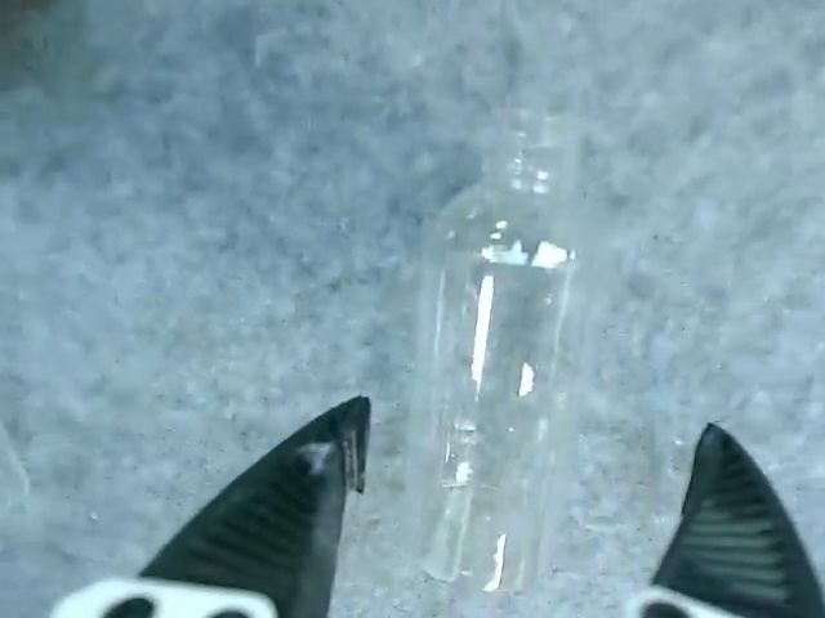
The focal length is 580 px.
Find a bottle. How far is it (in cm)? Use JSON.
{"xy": [503, 328], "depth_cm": 15.8}
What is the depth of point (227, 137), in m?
0.140
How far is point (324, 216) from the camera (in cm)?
14.7
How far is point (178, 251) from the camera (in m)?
0.151
